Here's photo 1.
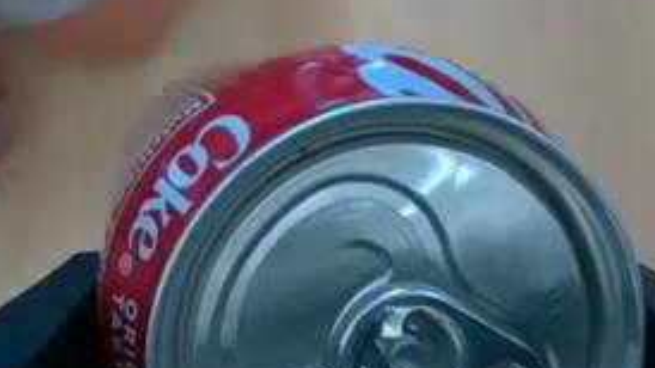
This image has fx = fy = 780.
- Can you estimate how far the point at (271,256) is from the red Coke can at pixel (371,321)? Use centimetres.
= 1.3
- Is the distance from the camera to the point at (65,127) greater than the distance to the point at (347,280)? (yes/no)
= Yes.
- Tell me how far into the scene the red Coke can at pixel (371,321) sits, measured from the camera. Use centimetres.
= 8.3
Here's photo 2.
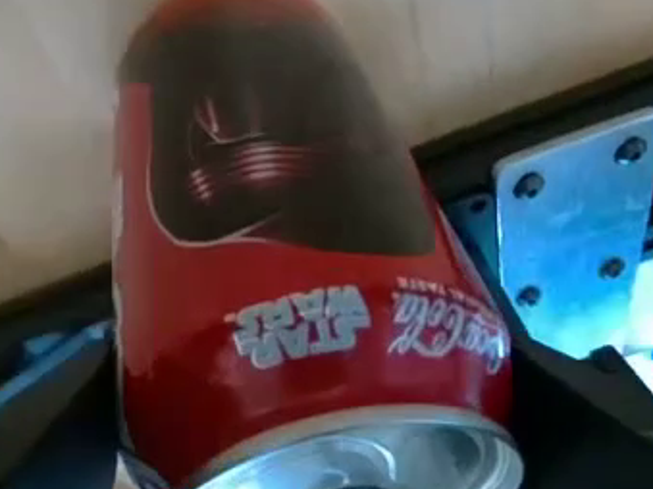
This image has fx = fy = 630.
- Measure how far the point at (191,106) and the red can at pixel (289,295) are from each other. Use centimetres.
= 4.9
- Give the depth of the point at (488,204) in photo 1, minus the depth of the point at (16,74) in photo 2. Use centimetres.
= -7.3
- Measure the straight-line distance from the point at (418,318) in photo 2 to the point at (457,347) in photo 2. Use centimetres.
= 0.7
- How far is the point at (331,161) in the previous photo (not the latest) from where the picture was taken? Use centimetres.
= 8.0
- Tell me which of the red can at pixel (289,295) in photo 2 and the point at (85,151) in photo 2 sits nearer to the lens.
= red can at pixel (289,295) in photo 2
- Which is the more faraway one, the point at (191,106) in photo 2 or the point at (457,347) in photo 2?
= point at (191,106) in photo 2
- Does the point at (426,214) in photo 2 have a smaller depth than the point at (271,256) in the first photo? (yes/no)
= No.
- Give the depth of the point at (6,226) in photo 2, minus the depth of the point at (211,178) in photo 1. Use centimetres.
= 10.7
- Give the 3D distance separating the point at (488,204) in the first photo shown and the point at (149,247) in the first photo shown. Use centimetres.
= 3.6
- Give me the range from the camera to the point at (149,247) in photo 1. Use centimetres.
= 8.1
